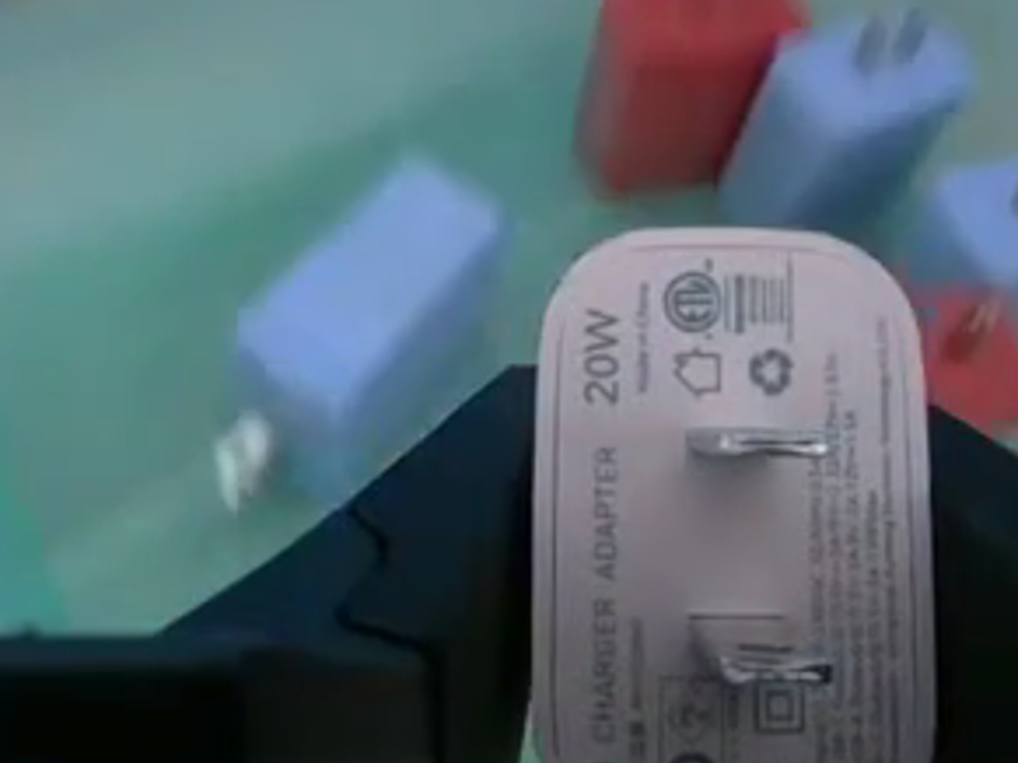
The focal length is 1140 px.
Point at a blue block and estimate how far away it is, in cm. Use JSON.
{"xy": [369, 320], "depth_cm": 21.0}
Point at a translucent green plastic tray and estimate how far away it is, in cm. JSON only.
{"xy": [96, 134], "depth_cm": 27.8}
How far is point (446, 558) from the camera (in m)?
0.068
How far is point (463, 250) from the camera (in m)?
0.224
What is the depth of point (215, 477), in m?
0.235
